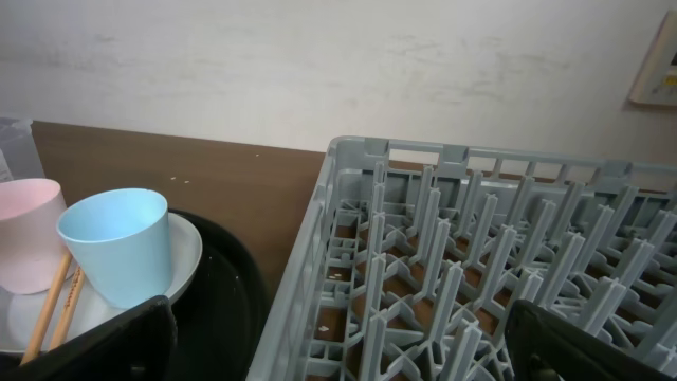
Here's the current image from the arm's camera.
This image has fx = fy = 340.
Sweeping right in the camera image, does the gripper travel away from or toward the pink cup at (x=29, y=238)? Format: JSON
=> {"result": "away from"}
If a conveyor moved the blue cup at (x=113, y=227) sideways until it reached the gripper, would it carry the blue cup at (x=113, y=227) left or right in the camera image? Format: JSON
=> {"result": "right"}
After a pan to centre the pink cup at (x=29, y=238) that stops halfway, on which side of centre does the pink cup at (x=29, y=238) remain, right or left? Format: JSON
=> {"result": "left"}
